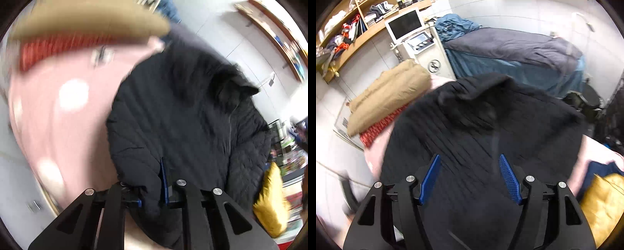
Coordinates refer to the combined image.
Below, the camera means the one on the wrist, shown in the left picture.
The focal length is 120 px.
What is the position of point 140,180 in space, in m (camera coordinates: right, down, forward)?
(-0.009, 0.036, 0.080)

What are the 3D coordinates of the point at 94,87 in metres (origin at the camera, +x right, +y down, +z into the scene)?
(-0.116, -0.084, 0.205)

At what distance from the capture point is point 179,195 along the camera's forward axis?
0.068 m

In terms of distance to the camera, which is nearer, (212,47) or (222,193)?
(222,193)

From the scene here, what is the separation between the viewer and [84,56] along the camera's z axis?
22.9 cm

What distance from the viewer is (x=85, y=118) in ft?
0.565

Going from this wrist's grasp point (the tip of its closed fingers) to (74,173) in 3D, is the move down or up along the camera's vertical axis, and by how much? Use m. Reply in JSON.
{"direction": "down", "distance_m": 0.028}

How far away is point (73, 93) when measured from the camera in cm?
17.7

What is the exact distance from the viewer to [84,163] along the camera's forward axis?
146 millimetres

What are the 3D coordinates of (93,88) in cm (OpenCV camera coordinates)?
(-11.9, -8.2, 20.2)

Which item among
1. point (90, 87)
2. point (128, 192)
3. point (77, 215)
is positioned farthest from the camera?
point (90, 87)

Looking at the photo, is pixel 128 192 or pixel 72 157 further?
pixel 72 157

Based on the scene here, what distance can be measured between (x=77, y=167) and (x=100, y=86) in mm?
161

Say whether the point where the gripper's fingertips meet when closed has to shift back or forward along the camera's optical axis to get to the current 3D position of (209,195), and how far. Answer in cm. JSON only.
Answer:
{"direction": "back", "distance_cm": 6.5}

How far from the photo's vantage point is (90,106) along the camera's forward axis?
185 millimetres

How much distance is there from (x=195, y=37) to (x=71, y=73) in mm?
1423

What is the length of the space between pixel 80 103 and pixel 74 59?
15.4 cm

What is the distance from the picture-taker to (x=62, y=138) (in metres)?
0.142

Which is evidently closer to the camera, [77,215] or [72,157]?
[77,215]

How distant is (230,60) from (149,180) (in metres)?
1.796

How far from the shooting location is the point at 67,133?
14.8 centimetres

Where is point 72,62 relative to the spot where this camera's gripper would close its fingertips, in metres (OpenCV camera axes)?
(-0.197, -0.199, 0.073)

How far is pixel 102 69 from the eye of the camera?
235 millimetres

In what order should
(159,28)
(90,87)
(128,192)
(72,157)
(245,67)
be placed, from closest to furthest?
(128,192) < (72,157) < (90,87) < (159,28) < (245,67)

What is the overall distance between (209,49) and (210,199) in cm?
134.3

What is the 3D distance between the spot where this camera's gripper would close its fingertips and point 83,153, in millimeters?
105

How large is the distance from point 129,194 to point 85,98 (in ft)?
0.615
